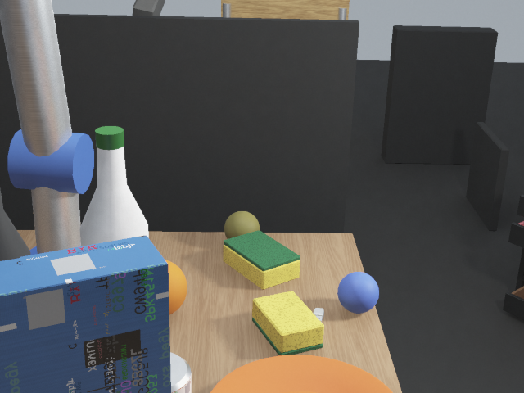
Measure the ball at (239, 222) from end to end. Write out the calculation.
Real size ≈ 5.0 cm
Edges: (224, 227), (255, 218)
Apparent size = √((255 − 224)² + (227 − 218)²) = 32 px
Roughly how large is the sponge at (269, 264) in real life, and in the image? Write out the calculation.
Real size ≈ 11.7 cm
Edges: (229, 238), (291, 279)
Apparent size = √((291 − 229)² + (279 − 238)²) = 74 px
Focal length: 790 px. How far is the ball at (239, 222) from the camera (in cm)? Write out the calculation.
Distance = focal length × real size ÷ apparent size = 790 × 5.0 ÷ 32 = 123.4 cm
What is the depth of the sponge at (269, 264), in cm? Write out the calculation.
Distance = focal length × real size ÷ apparent size = 790 × 11.7 ÷ 74 = 124.9 cm
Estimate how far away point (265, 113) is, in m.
1.40
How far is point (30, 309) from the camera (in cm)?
57.6
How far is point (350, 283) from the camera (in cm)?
106.5
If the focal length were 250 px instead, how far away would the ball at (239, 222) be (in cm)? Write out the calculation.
Distance = focal length × real size ÷ apparent size = 250 × 5.0 ÷ 32 = 39.1 cm
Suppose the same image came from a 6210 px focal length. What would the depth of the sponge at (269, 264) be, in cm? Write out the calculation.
Distance = focal length × real size ÷ apparent size = 6210 × 11.7 ÷ 74 = 981.9 cm
